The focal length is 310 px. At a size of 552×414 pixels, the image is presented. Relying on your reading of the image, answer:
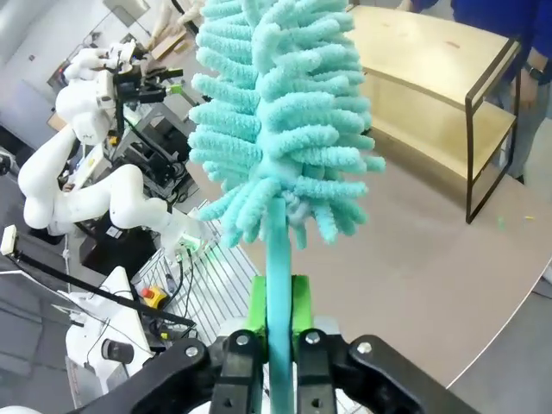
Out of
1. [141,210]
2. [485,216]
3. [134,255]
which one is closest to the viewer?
[485,216]

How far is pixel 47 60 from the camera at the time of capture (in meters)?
4.35

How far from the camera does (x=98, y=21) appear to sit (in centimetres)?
452.8

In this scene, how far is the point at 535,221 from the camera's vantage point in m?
0.50

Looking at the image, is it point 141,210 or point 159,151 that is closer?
point 141,210

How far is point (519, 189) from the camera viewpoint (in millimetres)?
551

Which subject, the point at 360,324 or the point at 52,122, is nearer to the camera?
the point at 360,324

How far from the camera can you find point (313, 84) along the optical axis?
11.6cm

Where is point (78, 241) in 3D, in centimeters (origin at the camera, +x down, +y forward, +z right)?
(37.8, 361.0, -267.3)

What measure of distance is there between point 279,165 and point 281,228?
1.05 inches

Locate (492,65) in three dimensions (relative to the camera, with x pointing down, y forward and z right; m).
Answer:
(-0.212, 0.337, 0.309)

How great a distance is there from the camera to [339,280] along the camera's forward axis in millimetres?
700

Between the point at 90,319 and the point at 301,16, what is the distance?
1.50 meters

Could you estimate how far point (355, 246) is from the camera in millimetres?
719

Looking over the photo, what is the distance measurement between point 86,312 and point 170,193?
166.5 cm

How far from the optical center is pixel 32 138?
15.766 ft

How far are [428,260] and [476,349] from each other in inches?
8.68

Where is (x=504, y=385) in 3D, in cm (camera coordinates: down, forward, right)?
(72.7, 91.2, 96.0)

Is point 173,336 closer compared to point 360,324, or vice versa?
point 360,324

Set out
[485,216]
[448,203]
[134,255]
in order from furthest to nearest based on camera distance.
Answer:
[134,255]
[448,203]
[485,216]

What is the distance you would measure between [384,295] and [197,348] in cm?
60.1

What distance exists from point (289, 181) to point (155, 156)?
2.86 m

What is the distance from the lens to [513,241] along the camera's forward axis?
519 millimetres
